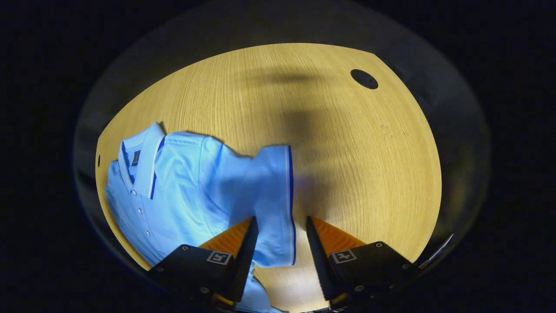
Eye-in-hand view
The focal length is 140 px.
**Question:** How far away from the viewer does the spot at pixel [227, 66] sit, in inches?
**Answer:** That's 6.8 in.

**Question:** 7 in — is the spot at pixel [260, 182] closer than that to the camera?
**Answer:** yes

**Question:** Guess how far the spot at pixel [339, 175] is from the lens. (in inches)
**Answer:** About 5.6 in from the camera.

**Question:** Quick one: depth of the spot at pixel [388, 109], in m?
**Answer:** 0.158 m, roughly.

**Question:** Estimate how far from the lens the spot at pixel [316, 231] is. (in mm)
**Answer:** Close to 105 mm.

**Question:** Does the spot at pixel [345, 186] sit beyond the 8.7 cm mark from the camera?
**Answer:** yes

